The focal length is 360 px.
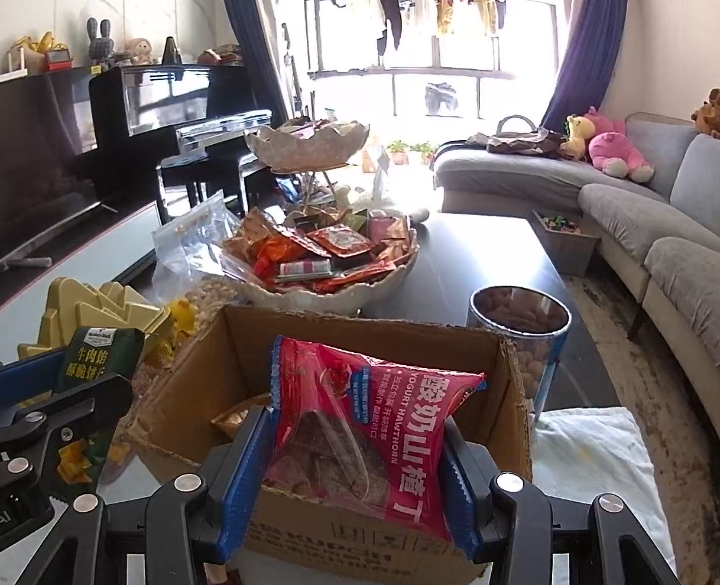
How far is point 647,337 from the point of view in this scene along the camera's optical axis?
105.1 centimetres

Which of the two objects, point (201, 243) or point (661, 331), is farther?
point (661, 331)

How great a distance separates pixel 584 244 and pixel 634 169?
753mm

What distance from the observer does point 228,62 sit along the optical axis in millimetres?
2138

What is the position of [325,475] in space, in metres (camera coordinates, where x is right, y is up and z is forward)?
(-0.010, -0.056, 0.102)

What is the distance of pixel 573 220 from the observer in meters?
1.567

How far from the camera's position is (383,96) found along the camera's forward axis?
12.167 ft

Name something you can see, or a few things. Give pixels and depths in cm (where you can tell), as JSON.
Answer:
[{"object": "bright window", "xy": [437, 61]}, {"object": "grey sofa", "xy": [697, 239]}, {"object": "cardboard box", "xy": [342, 539], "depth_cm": 16.6}]

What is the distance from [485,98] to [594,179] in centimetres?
247.6

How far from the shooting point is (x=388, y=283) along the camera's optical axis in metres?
0.432

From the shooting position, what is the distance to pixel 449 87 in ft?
11.548

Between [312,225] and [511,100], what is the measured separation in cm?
378.0

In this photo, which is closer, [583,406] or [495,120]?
[583,406]

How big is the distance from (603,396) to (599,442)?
95 millimetres

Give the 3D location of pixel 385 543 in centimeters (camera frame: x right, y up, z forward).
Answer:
(1.4, -13.0, 15.7)

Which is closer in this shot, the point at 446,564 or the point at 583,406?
the point at 446,564

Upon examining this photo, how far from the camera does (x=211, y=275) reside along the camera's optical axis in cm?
52.9

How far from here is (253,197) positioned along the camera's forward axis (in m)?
2.092
